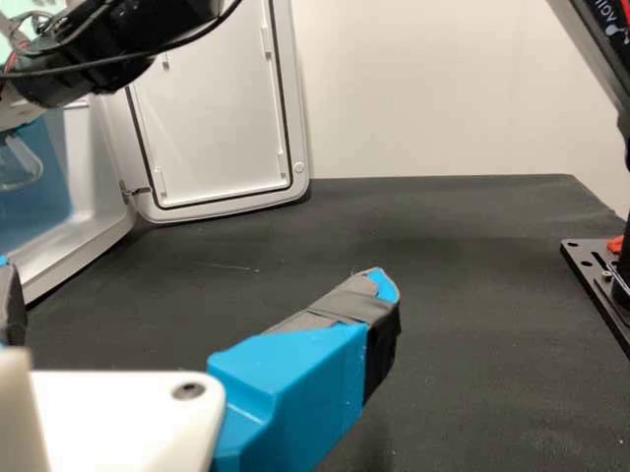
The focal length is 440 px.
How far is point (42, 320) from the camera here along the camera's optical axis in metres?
0.452

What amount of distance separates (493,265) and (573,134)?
1.306 feet

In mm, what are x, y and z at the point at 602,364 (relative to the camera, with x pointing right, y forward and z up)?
(211, 326, -92)

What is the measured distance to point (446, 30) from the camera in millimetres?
699

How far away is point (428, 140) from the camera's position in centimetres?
76.5

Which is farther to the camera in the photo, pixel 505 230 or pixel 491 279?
pixel 505 230

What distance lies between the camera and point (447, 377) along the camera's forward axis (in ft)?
1.071

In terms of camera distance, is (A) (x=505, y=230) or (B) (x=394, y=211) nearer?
(A) (x=505, y=230)

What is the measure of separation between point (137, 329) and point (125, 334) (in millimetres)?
11

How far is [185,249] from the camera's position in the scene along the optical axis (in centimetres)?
58.5

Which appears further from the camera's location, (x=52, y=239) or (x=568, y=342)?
(x=52, y=239)

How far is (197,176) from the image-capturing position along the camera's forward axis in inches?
26.50

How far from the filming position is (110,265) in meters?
0.557

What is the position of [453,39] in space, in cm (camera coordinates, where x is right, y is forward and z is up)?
(22.2, 70.3, 31.3)

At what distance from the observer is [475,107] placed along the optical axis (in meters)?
0.734

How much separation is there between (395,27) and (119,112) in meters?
0.441

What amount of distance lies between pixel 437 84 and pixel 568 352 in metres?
0.517

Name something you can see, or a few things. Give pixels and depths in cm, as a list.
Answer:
- open door (216, 108): 64.5 cm
- incubator (60, 231): 61.1 cm
